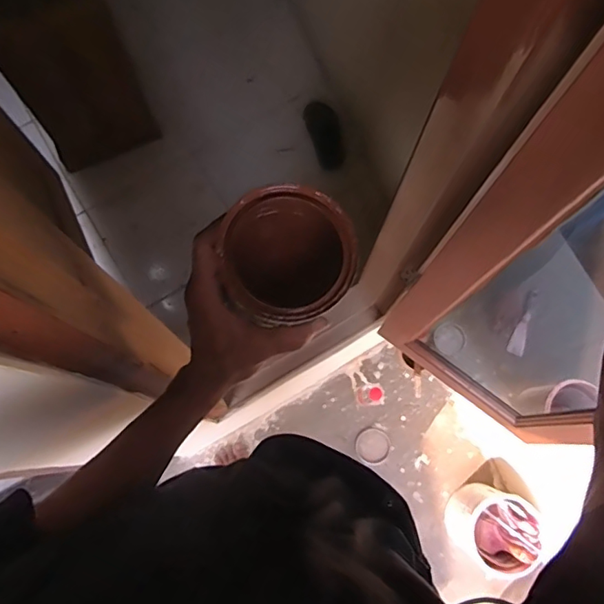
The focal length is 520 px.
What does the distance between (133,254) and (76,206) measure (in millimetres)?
229

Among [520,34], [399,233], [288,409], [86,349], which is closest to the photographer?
[86,349]

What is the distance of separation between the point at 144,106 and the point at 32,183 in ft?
1.594

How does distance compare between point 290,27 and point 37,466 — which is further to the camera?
point 290,27

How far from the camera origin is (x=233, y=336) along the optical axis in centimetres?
42.8

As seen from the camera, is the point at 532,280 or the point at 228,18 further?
the point at 228,18

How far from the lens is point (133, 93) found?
5.285 ft

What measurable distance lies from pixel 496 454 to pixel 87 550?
46.36 inches

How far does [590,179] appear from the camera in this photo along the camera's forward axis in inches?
16.64

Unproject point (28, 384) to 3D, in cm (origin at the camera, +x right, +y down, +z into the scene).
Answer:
(-17.2, 5.2, 32.8)

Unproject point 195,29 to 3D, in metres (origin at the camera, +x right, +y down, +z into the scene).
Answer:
(-0.403, -1.038, 1.982)

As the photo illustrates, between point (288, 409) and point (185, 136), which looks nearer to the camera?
point (288, 409)

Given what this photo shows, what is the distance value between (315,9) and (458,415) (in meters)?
1.437

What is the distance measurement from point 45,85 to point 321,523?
1500mm

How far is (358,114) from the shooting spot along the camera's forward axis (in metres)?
1.720

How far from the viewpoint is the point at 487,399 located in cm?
106.3

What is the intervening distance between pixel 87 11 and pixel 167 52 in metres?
0.547

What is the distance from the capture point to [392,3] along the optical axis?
1.667 metres

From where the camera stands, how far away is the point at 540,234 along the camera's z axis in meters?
0.521

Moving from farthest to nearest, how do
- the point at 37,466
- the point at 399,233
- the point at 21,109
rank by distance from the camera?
the point at 21,109
the point at 399,233
the point at 37,466

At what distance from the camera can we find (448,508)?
4.389 feet

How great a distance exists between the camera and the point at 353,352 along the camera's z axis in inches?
56.21

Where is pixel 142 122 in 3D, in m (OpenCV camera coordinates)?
(-0.516, -0.582, 1.692)
